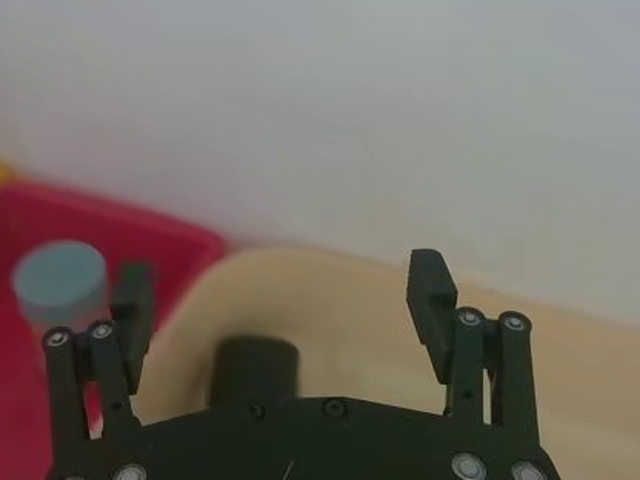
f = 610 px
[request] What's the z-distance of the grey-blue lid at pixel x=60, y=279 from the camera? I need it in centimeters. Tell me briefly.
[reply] The range from the camera to the grey-blue lid at pixel x=60, y=279 is 33 centimeters.
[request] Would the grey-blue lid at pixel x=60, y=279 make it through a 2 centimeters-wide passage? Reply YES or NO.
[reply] NO
